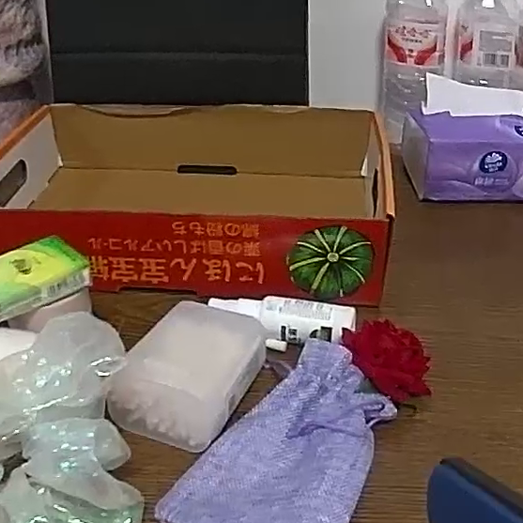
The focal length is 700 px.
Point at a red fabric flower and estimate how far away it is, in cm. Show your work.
Pixel: (388, 360)
Edge pixels: (367, 320), (418, 399)
Size in the image = √((418 - 367)² + (399 - 320)²) = 94 px
Actual size ≈ 5.6 cm
Depth = focal length × actual size / size in the image = 700 × 5.6 / 94 = 41.7 cm
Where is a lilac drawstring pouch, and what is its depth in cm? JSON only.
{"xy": [283, 480], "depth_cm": 34.6}
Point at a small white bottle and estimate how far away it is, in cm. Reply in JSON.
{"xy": [297, 317], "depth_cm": 44.4}
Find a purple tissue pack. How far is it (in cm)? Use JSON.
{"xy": [480, 156], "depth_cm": 59.7}
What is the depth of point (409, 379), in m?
0.39
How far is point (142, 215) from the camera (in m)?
0.47
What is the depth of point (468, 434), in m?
0.38
